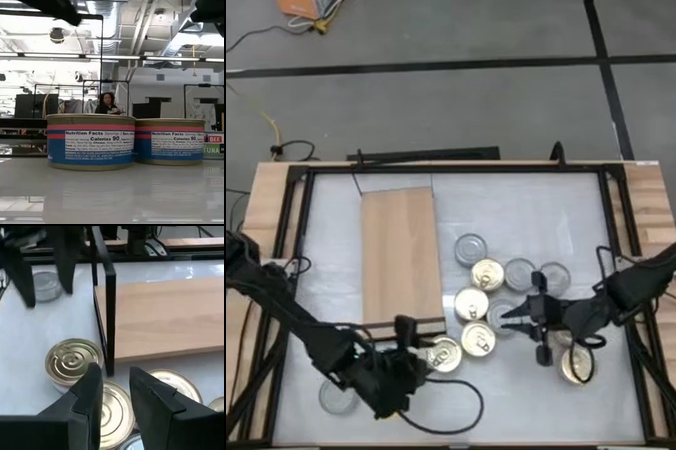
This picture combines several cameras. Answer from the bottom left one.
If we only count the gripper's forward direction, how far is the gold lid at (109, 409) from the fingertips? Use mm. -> ~98 millimetres
